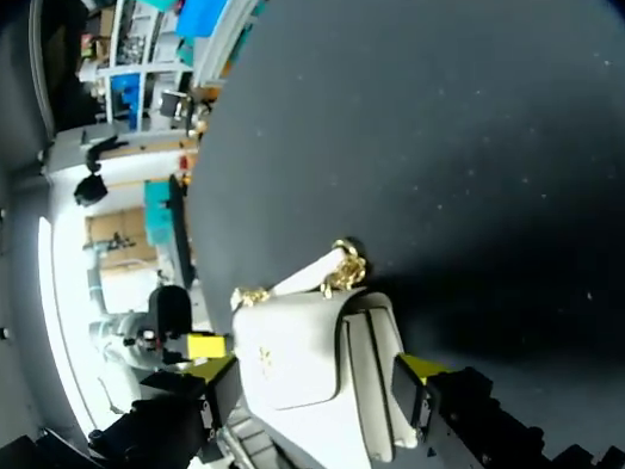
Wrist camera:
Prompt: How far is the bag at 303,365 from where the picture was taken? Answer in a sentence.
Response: The bag at 303,365 has a depth from the camera of 5.6 inches.

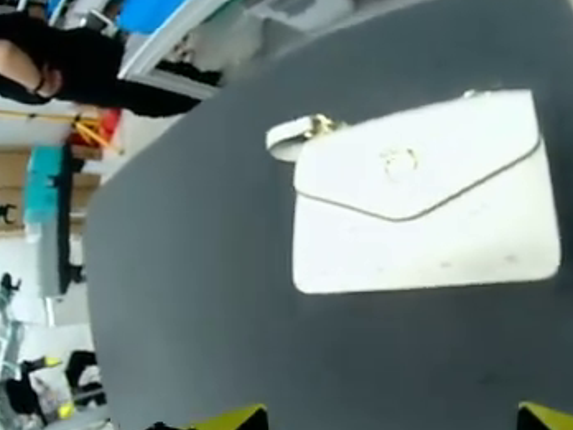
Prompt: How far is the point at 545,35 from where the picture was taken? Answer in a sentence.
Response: The point at 545,35 has a depth from the camera of 8.4 inches.

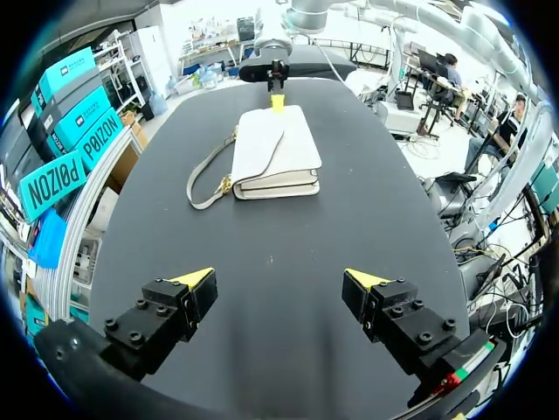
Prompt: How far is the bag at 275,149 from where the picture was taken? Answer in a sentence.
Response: The bag at 275,149 has a depth from the camera of 11.4 inches.

